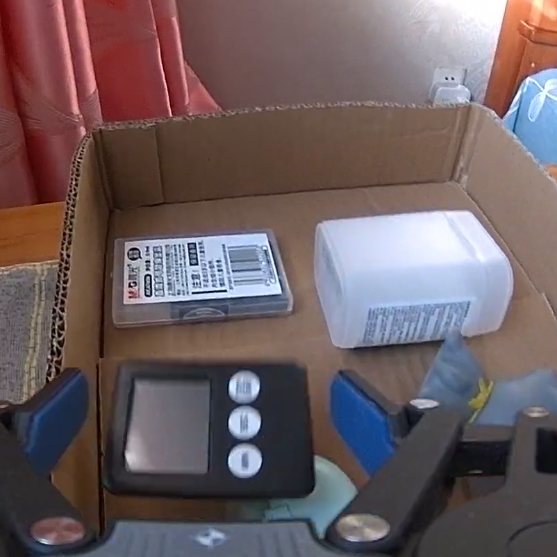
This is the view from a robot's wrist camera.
To slip past the black timer without contact, should the gripper travel along the left or right part of the frame?
right

Which way, right or left, is the wrong direction to pan the camera to centre the black timer?
right

